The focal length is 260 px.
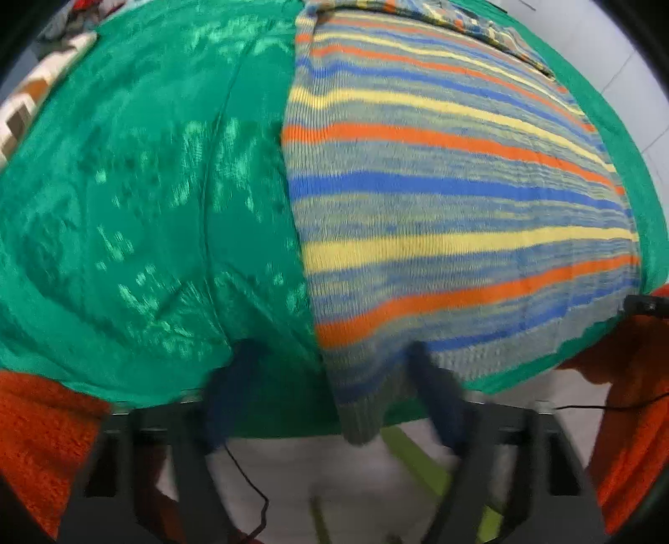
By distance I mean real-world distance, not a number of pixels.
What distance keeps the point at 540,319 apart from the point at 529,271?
0.108ft

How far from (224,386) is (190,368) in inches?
1.19

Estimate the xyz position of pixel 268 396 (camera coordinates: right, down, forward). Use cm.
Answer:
(-2.7, 5.1, 9.9)

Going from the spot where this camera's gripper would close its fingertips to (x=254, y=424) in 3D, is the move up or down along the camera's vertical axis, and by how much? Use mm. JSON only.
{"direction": "down", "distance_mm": 33}

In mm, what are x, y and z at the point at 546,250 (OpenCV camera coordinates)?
(127, -15, 112)

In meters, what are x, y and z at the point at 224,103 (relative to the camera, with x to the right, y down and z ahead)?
(-0.055, -0.089, 0.103)

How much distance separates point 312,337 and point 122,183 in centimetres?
11.7

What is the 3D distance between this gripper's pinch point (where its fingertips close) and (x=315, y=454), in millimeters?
516

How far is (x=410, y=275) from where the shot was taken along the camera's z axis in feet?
0.34

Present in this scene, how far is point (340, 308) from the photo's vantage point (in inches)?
3.80

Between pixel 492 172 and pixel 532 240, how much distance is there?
0.04 metres

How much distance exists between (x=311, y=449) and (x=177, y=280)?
55.7cm

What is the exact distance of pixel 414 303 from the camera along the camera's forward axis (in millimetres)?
106

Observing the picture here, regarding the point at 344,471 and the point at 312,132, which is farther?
the point at 344,471

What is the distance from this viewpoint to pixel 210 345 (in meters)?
0.09

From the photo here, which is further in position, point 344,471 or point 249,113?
point 344,471

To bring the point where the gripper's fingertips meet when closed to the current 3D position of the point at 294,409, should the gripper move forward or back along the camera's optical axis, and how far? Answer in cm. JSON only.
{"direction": "back", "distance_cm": 3.0}

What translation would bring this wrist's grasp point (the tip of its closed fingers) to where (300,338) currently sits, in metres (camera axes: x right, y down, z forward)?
(-0.012, -0.010, -0.032)

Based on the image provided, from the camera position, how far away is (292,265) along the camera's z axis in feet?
0.32

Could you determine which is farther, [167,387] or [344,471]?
[344,471]

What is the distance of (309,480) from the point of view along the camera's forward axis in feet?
1.56

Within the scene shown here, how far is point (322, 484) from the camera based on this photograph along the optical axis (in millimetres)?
478

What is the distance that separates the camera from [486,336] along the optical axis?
0.11 meters

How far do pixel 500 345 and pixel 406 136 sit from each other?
118 millimetres

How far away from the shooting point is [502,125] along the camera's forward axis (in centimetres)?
12.2
